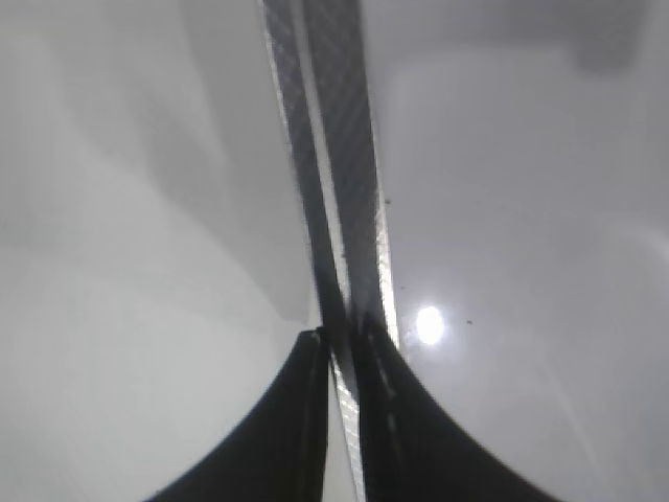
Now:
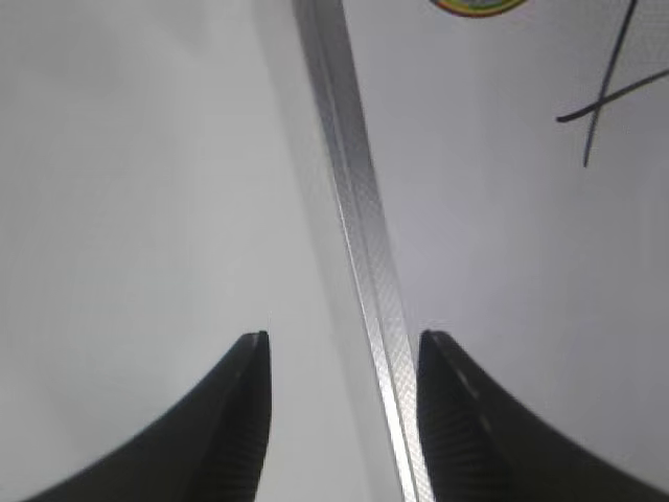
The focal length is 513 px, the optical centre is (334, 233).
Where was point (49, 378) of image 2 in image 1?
out of view
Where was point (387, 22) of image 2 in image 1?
out of view
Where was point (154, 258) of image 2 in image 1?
out of view
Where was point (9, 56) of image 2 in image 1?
out of view
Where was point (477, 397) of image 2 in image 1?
on the gripper
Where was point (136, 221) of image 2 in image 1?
out of view
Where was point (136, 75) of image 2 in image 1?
out of view
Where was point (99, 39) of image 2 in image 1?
out of view
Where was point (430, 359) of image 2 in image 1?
on the gripper
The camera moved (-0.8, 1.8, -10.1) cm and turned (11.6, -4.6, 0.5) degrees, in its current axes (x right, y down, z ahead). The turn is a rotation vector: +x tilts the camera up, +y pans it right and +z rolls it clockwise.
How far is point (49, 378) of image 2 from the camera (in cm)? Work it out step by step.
Match in image 1: out of view, so can't triangulate
Depth ≈ 24.5 cm
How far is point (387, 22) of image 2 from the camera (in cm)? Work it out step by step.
Match in image 1: out of view, so can't triangulate
Depth ≈ 18.9 cm
